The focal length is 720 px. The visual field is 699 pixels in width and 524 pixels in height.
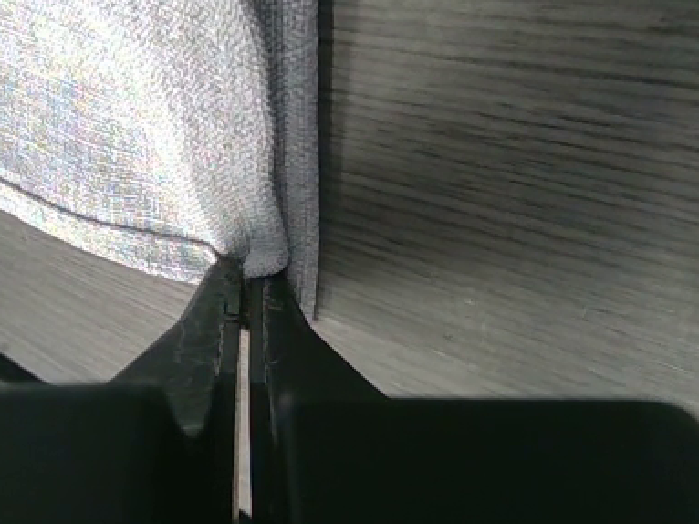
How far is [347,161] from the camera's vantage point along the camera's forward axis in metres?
0.12

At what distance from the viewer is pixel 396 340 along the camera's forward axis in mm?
145

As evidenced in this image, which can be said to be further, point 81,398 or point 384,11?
point 384,11

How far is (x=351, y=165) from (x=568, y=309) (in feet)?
0.13

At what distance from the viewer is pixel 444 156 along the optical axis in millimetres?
106

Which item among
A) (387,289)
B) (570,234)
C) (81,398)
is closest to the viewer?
(81,398)

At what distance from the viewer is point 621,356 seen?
11.4cm

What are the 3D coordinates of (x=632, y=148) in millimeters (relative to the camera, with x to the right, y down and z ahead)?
(34, -14, 89)

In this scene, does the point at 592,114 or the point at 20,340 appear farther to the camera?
the point at 20,340

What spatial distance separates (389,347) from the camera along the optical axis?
0.15m

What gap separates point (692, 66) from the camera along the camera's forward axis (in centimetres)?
7.9

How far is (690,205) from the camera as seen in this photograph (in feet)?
0.30

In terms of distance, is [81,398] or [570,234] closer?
[81,398]

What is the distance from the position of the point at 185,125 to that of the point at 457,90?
0.168 ft

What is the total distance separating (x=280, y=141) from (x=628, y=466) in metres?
0.09

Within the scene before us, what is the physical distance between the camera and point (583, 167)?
95 millimetres

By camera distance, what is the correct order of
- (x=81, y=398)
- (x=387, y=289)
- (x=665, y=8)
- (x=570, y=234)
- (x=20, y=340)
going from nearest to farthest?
(x=81, y=398)
(x=665, y=8)
(x=570, y=234)
(x=387, y=289)
(x=20, y=340)

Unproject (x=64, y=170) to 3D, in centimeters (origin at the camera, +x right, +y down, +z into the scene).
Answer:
(-6.7, -2.1, 16.1)

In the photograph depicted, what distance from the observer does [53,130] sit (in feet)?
0.51

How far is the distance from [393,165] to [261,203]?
27mm

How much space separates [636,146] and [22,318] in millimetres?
266

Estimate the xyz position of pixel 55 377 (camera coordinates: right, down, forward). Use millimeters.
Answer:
(-133, 52, 317)

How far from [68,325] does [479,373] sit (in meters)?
0.18
